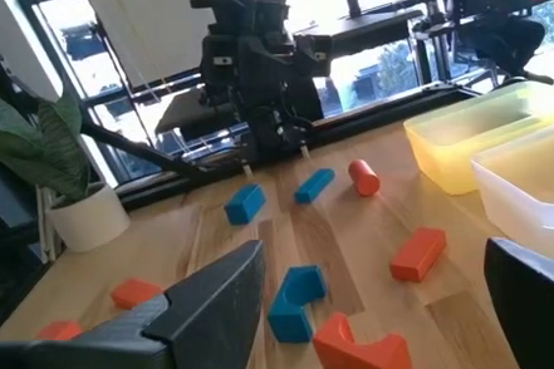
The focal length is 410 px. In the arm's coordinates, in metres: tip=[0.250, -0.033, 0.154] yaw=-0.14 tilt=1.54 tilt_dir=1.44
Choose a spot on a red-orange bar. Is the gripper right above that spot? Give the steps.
Red-orange bar: at (412, 264)
Where the gripper would land: below the picture
Error right in the picture ≈ 0.014 m
Error up in the picture ≈ 0.209 m
Picture right, in the arm's axes = (cos(yaw), sin(yaw)) = (cos(-0.14), sin(-0.14)) = (0.990, -0.140)
Picture up, in the arm's axes = (-sin(yaw), cos(yaw)) = (0.140, 0.990)
Move = error right × picture right + error up × picture up = 0.014 × (0.990, -0.140) + 0.209 × (0.140, 0.990) = (0.043, 0.205) m
New position = tip + move = (0.250, -0.033) + (0.043, 0.205) = (0.293, 0.172) m
Length of the move = √(0.043² + 0.205²) = 0.209 m
Lined up (within 0.02 m)? 0.209 ≥ 0.02, so no
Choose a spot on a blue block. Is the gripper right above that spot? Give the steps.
Blue block: at (303, 289)
Where the gripper would land: below the picture
Error right in the picture ≈ -0.086 m
Error up in the picture ≈ 0.207 m
Picture right, in the arm's axes = (cos(yaw), sin(yaw)) = (cos(-0.14), sin(-0.14)) = (0.990, -0.140)
Picture up, in the arm's axes = (-sin(yaw), cos(yaw)) = (0.140, 0.990)
Move = error right × picture right + error up × picture up = -0.086 × (0.990, -0.140) + 0.207 × (0.140, 0.990) = (-0.056, 0.217) m
New position = tip + move = (0.250, -0.033) + (-0.056, 0.217) = (0.194, 0.184) m
Length of the move = √((-0.056)² + 0.217²) = 0.224 m
Lined up (within 0.02 m)? 0.224 ≥ 0.02, so no
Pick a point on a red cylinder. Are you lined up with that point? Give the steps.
Red cylinder: at (364, 177)
Where the gripper would land: below the picture
Error right in the picture ≈ -0.014 m
Error up in the picture ≈ 0.392 m
Picture right, in the arm's axes = (cos(yaw), sin(yaw)) = (cos(-0.14), sin(-0.14)) = (0.990, -0.140)
Picture up, in the arm's axes = (-sin(yaw), cos(yaw)) = (0.140, 0.990)
Move = error right × picture right + error up × picture up = -0.014 × (0.990, -0.140) + 0.392 × (0.140, 0.990) = (0.041, 0.390) m
New position = tip + move = (0.250, -0.033) + (0.041, 0.390) = (0.291, 0.357) m
Length of the move = √(0.041² + 0.390²) = 0.392 m
Lined up (within 0.02 m)? 0.392 ≥ 0.02, so no
